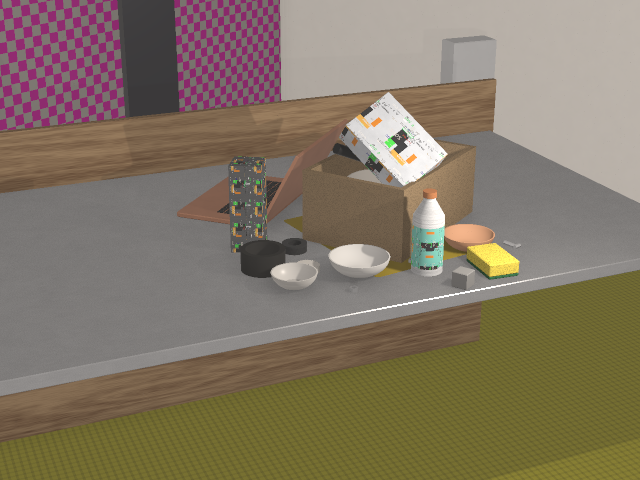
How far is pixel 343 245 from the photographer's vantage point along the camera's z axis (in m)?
2.398

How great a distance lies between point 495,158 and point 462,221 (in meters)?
0.527

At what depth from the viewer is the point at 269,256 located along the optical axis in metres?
2.239

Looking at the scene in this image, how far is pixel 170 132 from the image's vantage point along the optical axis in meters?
2.875

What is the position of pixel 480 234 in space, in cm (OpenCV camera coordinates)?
(37.2, -1.3, 243.9)

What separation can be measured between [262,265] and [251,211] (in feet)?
0.510

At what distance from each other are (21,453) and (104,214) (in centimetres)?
80.3

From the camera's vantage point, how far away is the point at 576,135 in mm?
4853

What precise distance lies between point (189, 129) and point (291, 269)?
80.2cm

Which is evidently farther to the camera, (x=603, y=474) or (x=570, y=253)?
(x=603, y=474)

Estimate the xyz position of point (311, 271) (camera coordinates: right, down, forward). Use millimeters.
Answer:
(-18, 67, 2230)

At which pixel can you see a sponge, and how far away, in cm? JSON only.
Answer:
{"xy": [492, 261], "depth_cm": 225.2}

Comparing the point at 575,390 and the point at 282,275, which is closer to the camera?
the point at 282,275

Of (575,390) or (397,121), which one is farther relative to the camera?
(575,390)

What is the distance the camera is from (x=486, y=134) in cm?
325.5

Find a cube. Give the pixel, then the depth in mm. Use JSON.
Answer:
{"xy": [463, 278], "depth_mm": 2191}

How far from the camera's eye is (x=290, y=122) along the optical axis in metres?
3.010

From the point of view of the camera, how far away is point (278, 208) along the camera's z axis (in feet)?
8.436

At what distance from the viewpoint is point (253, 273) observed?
2.253 m
